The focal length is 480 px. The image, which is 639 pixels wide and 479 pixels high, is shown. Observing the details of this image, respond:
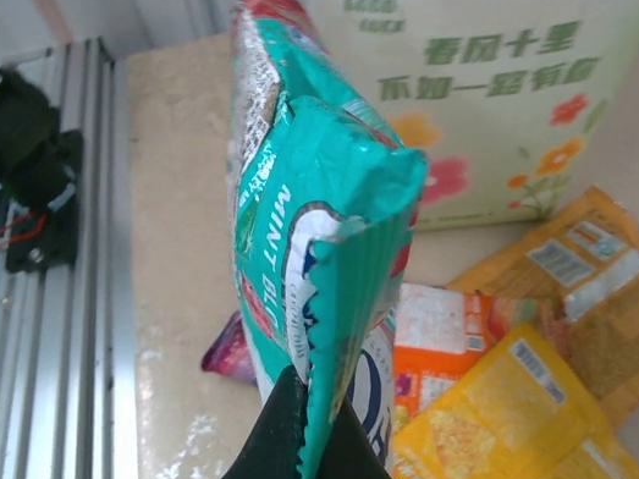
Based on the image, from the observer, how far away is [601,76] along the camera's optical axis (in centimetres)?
31.5

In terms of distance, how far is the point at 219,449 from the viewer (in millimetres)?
366

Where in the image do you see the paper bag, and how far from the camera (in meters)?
[501,73], 0.296 meters

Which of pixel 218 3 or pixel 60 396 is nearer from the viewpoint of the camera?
pixel 60 396

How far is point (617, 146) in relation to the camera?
507mm

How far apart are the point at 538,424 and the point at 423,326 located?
3.85 inches

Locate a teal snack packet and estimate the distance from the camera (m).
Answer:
[306, 208], 0.064 m

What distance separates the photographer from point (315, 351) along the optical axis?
66 millimetres

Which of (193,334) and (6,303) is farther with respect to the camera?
(6,303)

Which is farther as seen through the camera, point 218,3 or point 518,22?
point 218,3

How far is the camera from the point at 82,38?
2.334 ft

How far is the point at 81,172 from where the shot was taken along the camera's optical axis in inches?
21.60

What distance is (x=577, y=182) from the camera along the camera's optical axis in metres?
0.484

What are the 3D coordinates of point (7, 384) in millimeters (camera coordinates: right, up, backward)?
(-271, -126, -408)

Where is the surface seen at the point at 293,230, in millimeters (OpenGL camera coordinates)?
(-4, 1, -66)

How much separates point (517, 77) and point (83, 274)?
41.6 cm

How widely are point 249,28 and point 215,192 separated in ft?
1.361

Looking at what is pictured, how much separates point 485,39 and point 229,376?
1.015 ft

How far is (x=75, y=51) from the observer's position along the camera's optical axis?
699 mm
